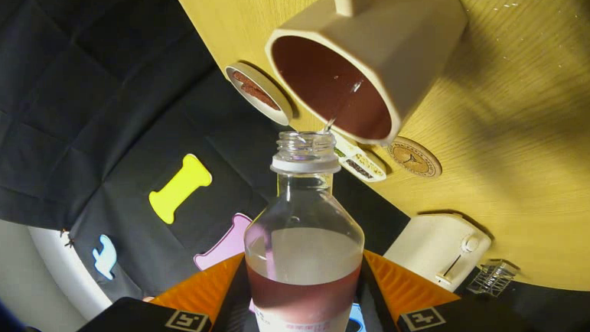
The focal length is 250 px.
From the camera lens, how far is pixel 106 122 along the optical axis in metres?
0.839

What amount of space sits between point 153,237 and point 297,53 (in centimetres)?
100.1

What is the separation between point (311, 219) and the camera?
111mm

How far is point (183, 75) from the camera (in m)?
0.966

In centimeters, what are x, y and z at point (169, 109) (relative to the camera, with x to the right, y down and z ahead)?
(-57.6, -28.5, 101.7)

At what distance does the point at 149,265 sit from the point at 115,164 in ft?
1.896

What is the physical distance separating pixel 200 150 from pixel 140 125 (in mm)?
382

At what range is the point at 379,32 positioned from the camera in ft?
0.292

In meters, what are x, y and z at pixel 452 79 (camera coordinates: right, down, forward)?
(0.145, -0.091, 0.185)

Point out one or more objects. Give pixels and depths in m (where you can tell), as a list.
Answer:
- cup [366,55]: 0.087 m
- bottle [304,249]: 0.106 m
- tabletop [539,121]

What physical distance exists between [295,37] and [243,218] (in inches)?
29.54

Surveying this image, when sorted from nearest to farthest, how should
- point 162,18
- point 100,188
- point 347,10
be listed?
1. point 347,10
2. point 162,18
3. point 100,188

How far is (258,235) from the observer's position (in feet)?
0.380

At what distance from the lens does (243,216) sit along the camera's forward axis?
798 millimetres

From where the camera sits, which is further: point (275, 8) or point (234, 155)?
point (234, 155)

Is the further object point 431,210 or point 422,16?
point 431,210

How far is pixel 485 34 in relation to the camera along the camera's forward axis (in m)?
0.117

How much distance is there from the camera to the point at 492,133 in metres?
0.196
